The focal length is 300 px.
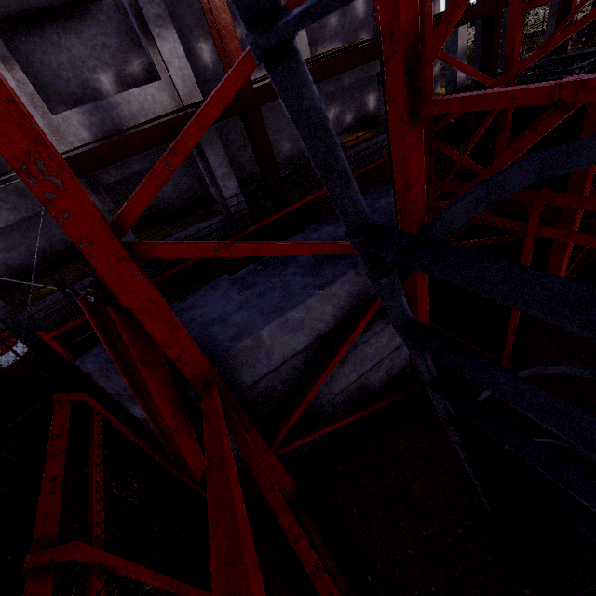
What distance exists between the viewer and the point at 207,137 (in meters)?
9.23

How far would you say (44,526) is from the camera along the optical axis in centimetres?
169

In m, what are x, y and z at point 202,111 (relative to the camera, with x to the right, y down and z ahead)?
(-0.51, -0.99, 1.59)

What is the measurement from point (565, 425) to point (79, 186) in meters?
1.90

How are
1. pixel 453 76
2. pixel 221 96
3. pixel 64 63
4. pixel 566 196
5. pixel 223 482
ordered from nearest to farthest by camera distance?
1. pixel 223 482
2. pixel 221 96
3. pixel 566 196
4. pixel 64 63
5. pixel 453 76

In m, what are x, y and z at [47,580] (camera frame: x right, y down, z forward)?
(-1.25, 1.42, 1.49)

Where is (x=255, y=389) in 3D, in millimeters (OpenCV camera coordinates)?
(-416, 901, 2926)

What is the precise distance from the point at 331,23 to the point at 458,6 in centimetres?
1628

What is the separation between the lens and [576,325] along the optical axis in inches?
11.3

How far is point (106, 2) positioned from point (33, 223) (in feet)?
26.0

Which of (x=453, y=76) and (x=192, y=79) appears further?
(x=453, y=76)

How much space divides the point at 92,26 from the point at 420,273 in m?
13.7

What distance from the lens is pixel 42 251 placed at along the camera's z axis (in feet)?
37.9

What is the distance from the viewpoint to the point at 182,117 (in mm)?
5469

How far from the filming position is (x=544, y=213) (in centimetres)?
432

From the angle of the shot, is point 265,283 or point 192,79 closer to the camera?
point 265,283

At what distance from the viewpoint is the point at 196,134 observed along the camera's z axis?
162cm

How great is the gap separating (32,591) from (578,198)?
453 centimetres

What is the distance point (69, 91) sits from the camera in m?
10.2

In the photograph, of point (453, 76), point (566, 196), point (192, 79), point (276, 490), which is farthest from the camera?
point (453, 76)

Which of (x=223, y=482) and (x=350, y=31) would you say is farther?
(x=350, y=31)

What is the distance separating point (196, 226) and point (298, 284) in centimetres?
837

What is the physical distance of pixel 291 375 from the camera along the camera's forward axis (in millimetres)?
3109
